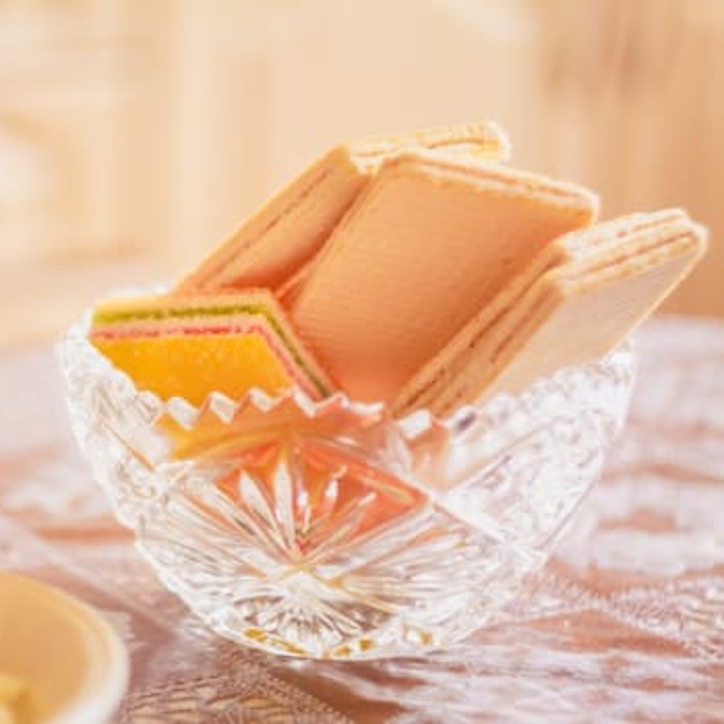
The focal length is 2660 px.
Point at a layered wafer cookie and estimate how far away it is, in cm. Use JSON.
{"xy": [319, 209], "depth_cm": 64.3}
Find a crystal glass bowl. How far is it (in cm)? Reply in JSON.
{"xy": [344, 501], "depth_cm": 61.0}
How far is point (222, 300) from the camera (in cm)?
64.3
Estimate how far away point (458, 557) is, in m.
0.620
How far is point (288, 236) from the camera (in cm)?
64.9
